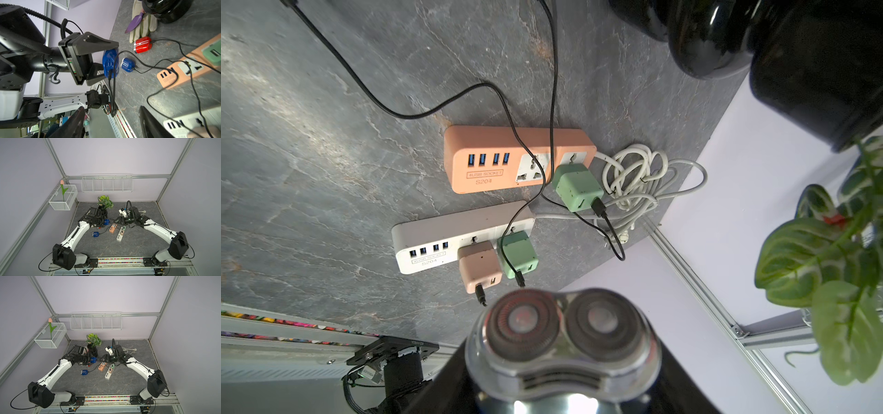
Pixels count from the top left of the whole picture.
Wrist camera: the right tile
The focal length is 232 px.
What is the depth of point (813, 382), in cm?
55.8
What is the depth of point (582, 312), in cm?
6.7
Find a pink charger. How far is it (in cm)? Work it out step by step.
Pixel: (478, 267)
Opposite edges: (472, 245), (486, 287)
Span in pixels = √((486 − 472)² + (287 − 245)²) = 44 px
True span ≈ 4.9 cm
Distance from the camera = focal length × true span / span in pixels = 232 × 4.9 / 44 = 25.8 cm
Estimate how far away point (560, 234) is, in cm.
45.6
